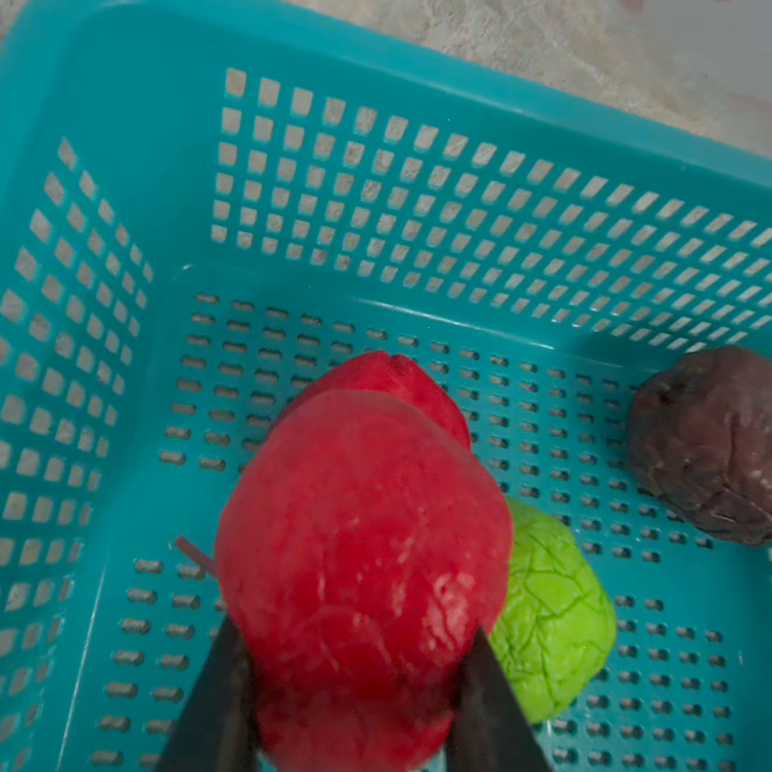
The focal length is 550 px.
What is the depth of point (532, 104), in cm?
17.7
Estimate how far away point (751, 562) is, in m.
0.26
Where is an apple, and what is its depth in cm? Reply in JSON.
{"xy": [362, 579], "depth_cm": 7.7}
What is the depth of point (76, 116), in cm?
14.9
